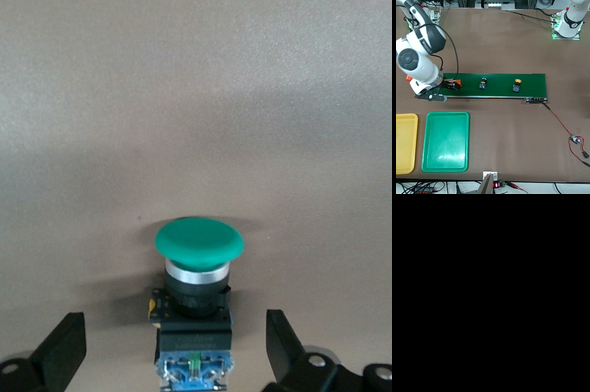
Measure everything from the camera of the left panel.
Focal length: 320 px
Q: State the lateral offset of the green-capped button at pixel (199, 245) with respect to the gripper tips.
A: 1.1 cm to the right.
